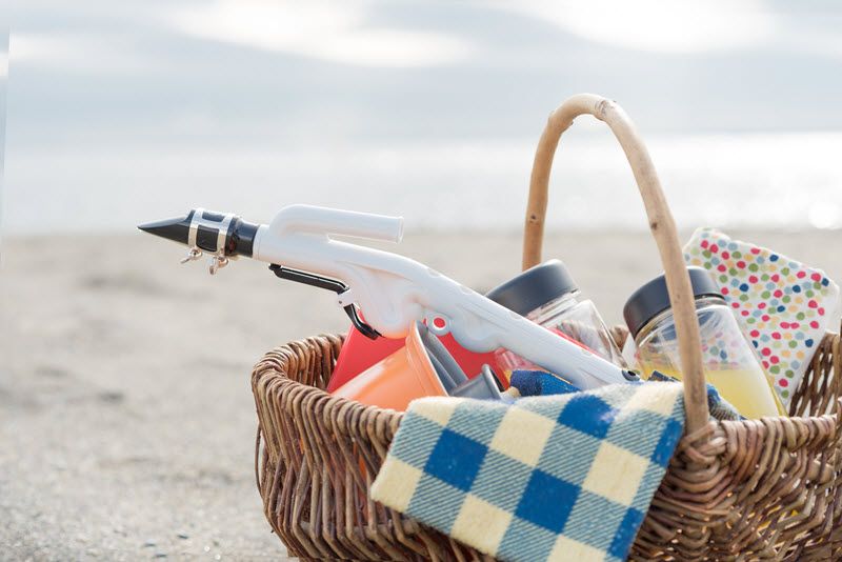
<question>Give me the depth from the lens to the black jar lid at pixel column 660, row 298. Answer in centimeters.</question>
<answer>~104.1 cm</answer>
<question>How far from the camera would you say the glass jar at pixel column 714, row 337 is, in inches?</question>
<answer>~41.1 in</answer>
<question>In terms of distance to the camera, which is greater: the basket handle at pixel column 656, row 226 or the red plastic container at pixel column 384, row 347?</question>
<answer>the red plastic container</answer>
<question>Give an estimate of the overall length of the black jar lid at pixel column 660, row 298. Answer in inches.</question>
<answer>~2.7 in</answer>
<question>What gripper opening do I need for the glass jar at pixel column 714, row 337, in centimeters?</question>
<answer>~6.2 cm</answer>
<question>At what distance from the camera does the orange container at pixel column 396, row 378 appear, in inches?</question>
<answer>~39.0 in</answer>
